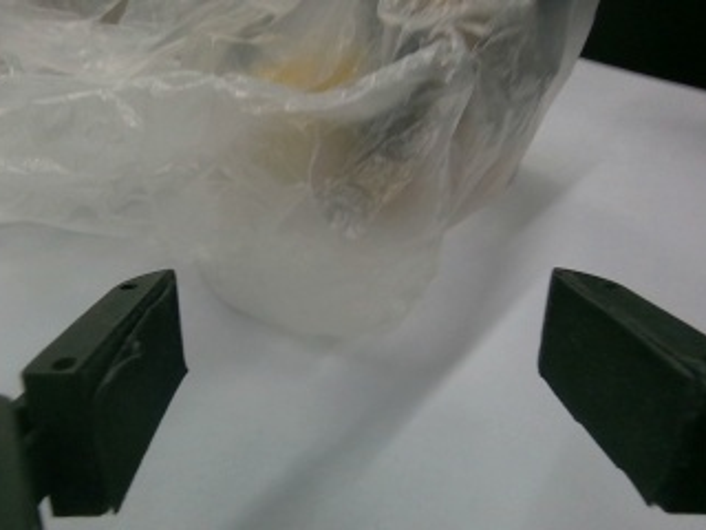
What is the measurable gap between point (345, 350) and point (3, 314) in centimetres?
13.9

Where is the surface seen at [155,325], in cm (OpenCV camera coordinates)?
(-3.3, 1.0, 7.8)

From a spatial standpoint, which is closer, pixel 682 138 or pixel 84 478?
pixel 84 478

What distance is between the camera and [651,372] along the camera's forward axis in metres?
0.071

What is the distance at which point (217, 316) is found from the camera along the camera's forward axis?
0.199 m

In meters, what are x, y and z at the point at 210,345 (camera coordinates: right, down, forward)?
(-0.057, 0.032, 0.187)

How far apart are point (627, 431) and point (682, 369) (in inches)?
0.57

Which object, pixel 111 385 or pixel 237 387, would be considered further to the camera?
pixel 237 387

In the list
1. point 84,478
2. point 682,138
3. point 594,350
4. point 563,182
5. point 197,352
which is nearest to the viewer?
point 84,478

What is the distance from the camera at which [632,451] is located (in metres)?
0.075

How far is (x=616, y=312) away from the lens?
0.079 metres

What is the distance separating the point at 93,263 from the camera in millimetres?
212

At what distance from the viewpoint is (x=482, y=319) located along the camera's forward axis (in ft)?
0.738

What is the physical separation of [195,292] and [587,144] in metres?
0.364

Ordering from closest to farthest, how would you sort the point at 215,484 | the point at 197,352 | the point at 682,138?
the point at 215,484 < the point at 197,352 < the point at 682,138

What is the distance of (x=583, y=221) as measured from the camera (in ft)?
1.025

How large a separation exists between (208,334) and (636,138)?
0.431m

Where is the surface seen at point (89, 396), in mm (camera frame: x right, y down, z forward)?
(-35, 17, 60)

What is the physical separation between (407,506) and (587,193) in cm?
27.5

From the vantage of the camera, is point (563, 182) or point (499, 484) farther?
point (563, 182)

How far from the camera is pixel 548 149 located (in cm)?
40.1

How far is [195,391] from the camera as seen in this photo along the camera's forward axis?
169mm

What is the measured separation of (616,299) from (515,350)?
0.442 ft
